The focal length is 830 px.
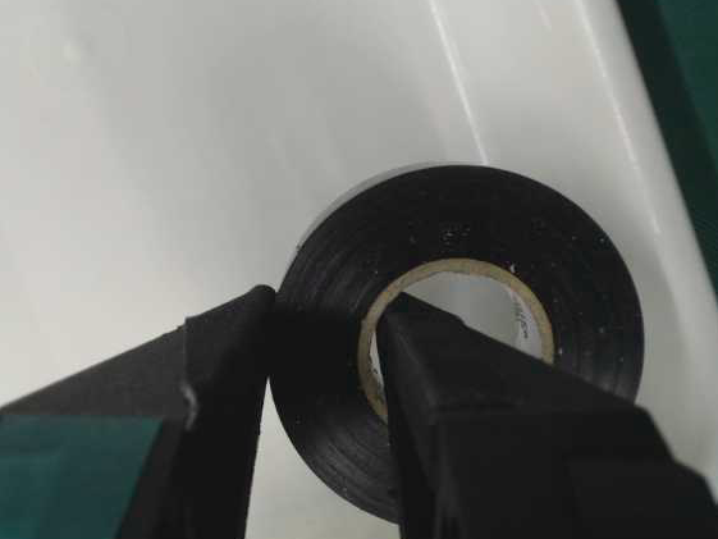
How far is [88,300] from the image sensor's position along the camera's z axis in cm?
19.4

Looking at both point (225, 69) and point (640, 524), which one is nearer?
point (640, 524)

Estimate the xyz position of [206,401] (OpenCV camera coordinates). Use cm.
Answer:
(-1.8, 1.6, 9.9)

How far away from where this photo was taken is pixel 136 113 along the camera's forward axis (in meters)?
0.20

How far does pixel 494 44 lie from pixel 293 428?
0.11 meters

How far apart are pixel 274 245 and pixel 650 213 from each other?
89mm

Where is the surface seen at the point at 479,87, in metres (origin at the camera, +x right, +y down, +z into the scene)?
(0.030, -0.045, 0.206)

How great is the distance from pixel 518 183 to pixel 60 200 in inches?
4.31

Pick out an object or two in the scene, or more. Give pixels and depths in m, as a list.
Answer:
- black roll [590,297]: 0.150 m

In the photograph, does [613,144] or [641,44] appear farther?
[641,44]

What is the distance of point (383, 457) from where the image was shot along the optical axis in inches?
5.90

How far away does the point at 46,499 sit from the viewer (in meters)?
0.08

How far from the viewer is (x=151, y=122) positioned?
0.654ft

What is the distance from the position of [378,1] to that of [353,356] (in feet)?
0.33

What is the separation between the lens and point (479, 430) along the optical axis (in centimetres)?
8.6

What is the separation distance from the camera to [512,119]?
20.3 cm

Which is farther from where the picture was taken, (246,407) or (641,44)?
(641,44)

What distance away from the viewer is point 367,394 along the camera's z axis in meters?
0.15
